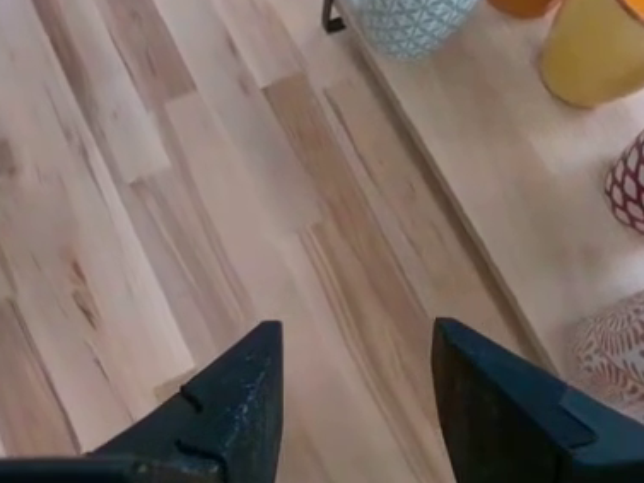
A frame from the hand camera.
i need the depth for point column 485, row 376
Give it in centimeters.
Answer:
approximately 8.0 cm
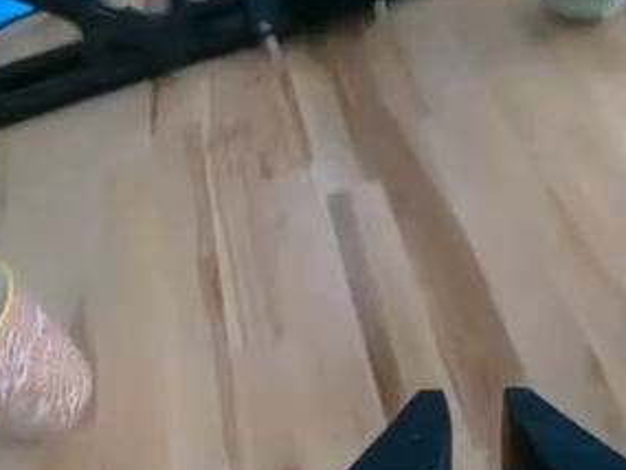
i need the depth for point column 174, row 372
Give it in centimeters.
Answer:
approximately 48.3 cm
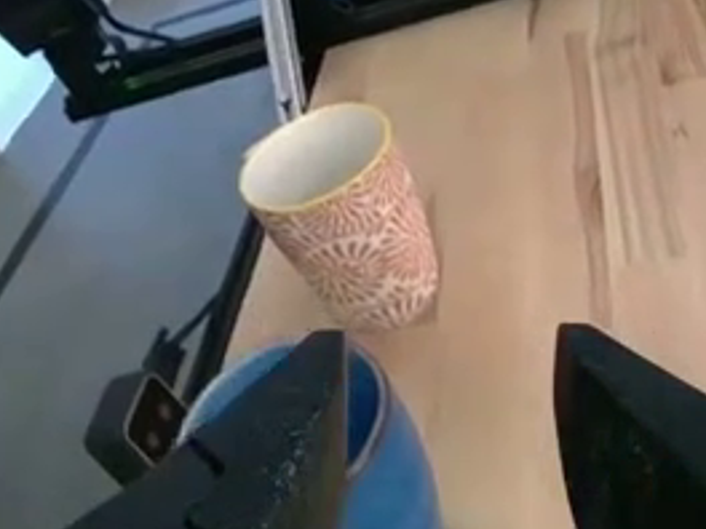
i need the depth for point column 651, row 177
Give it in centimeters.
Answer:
approximately 49.0 cm
